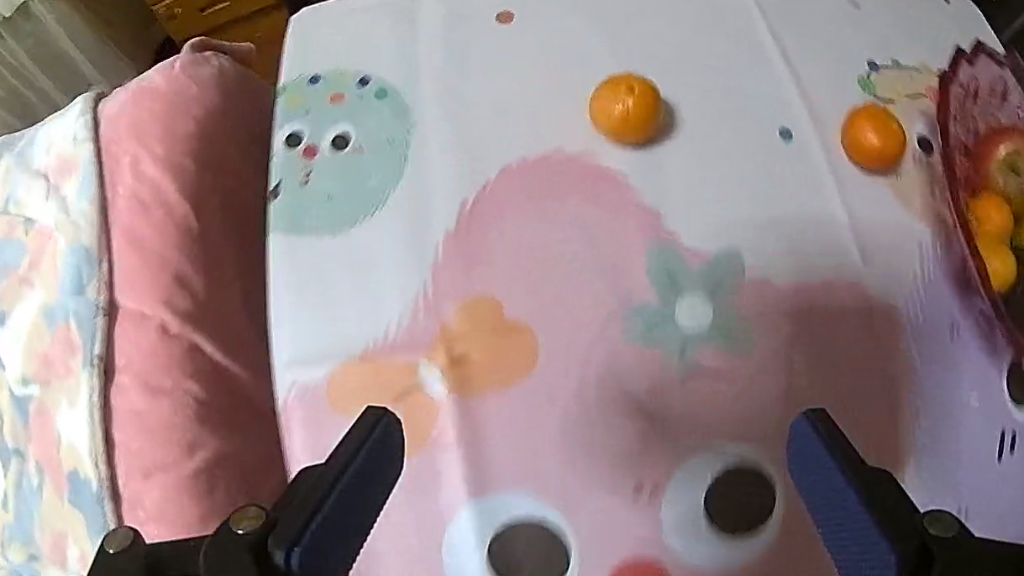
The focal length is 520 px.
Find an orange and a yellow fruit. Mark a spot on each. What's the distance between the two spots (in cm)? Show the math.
Orange: pixel (627, 104), depth: about 26.6 cm
Yellow fruit: pixel (991, 214), depth: about 26.4 cm
Offset across the image: about 25.1 cm
Depth offset = 26.6 - 26.4 = 0.2 cm
Total distance = sqrt(offset across the image^2 + depth offset^2) = sqrt(25.1^2 + 0.2^2) = 25.1 cm
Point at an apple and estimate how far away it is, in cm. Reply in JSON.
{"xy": [1005, 157], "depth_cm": 26.5}
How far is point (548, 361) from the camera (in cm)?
25.7
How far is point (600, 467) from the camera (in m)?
0.245
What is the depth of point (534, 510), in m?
0.237
